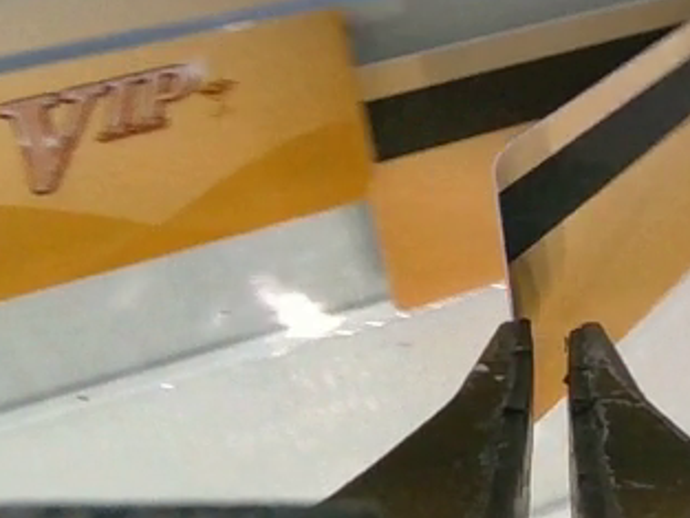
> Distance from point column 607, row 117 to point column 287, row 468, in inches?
Around 4.5 in
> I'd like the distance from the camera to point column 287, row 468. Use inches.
Around 8.7 in
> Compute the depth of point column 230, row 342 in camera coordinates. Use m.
Around 0.199 m
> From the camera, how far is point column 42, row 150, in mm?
Around 156 mm
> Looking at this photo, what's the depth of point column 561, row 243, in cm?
Around 14.7 cm
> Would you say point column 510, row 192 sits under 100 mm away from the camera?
No
